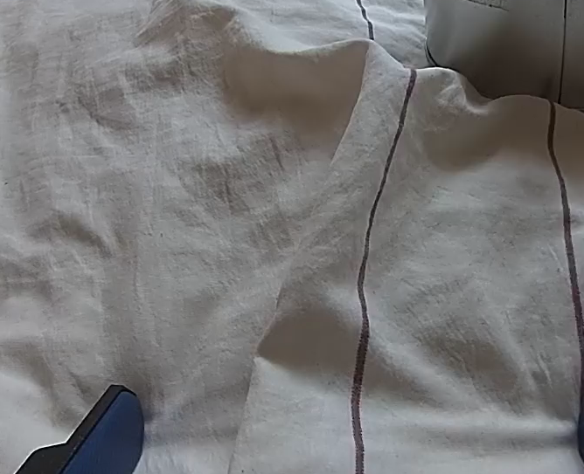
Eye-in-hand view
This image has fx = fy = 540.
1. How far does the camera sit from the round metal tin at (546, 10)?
I'd estimate 140 mm.
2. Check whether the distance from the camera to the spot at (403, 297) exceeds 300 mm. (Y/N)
N
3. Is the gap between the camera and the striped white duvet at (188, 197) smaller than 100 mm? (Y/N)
N
